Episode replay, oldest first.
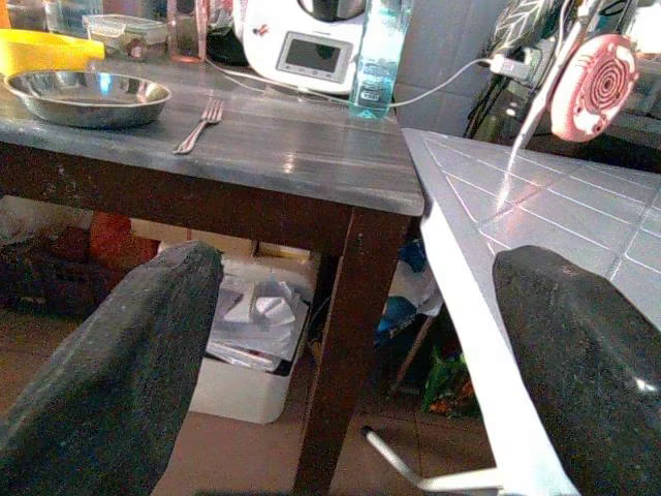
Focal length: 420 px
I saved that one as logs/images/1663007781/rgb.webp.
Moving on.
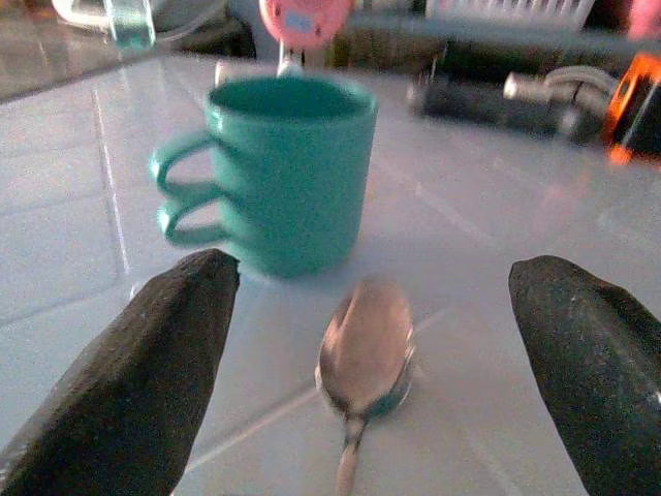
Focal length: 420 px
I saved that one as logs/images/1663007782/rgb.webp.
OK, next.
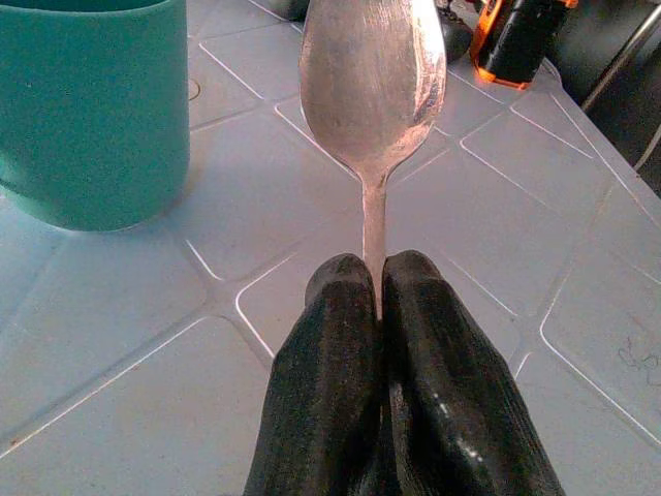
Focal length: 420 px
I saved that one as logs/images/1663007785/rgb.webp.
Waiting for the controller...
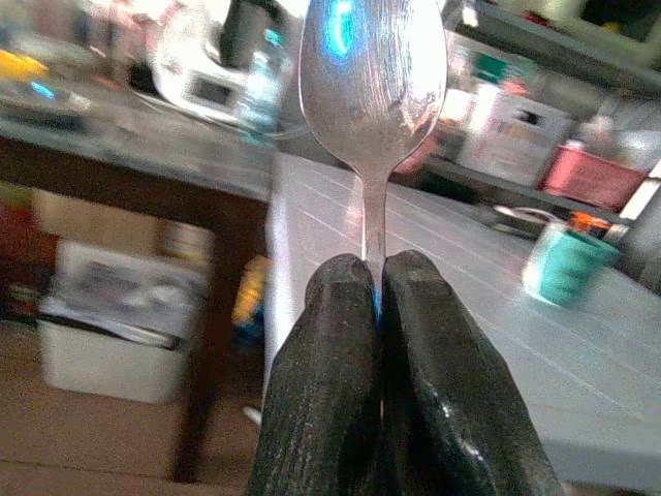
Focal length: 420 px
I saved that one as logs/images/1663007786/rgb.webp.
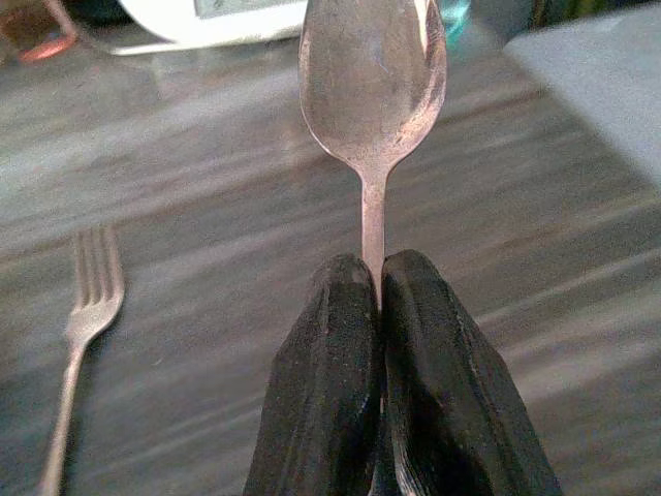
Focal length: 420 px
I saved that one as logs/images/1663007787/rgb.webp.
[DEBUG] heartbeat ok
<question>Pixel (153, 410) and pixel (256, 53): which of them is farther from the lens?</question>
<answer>pixel (256, 53)</answer>
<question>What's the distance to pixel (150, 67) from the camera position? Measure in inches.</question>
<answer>around 13.5 inches</answer>
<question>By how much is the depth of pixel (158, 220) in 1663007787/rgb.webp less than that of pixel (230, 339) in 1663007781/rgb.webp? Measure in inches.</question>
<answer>24.3 inches</answer>
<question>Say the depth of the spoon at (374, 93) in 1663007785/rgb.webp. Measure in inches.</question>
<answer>around 4.5 inches</answer>
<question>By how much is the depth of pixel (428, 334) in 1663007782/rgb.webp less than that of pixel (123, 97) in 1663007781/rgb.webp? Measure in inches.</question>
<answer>11.3 inches</answer>
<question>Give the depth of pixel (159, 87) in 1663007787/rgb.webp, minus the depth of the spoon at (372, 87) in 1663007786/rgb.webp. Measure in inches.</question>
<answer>7.9 inches</answer>
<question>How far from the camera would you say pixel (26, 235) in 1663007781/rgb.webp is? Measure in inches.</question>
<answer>around 40.6 inches</answer>
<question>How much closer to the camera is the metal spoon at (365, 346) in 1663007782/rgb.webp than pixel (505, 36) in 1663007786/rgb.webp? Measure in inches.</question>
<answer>34.1 inches</answer>
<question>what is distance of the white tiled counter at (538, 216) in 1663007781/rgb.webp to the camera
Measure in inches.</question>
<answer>around 16.6 inches</answer>
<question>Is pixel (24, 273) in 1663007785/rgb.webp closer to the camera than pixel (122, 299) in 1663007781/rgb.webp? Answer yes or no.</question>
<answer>no</answer>
